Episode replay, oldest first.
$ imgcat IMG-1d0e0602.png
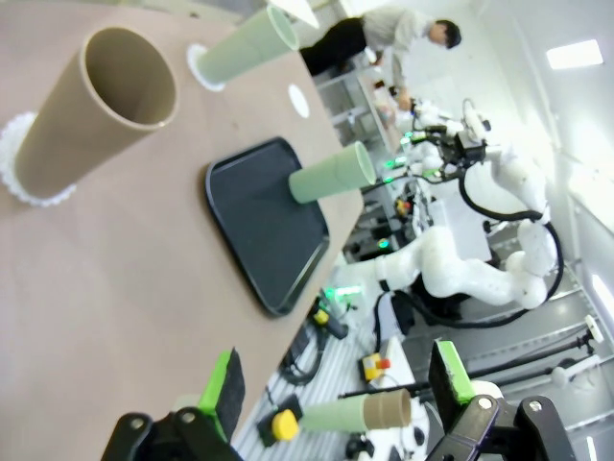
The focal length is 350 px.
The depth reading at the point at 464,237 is 2.42 meters.
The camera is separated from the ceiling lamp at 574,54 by 2.14 meters.
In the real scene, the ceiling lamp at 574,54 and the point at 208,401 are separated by 3.60 meters, point to point.
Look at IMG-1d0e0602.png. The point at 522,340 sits 3.14 meters from the camera.
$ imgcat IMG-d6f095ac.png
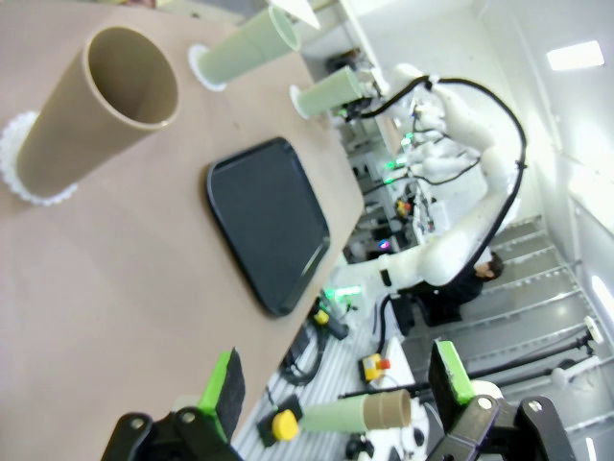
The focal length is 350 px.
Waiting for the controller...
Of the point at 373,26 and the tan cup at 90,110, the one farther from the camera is the point at 373,26.
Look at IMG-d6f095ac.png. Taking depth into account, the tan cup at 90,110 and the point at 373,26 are 5.16 meters apart.
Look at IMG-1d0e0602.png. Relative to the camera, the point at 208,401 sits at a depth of 0.11 meters.
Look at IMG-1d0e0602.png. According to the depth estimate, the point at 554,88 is 2.88 meters from the camera.
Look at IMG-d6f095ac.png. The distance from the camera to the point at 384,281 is 1.04 meters.
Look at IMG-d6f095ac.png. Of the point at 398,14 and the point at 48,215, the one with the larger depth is the point at 398,14.
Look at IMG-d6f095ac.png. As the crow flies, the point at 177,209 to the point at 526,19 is 4.29 meters.
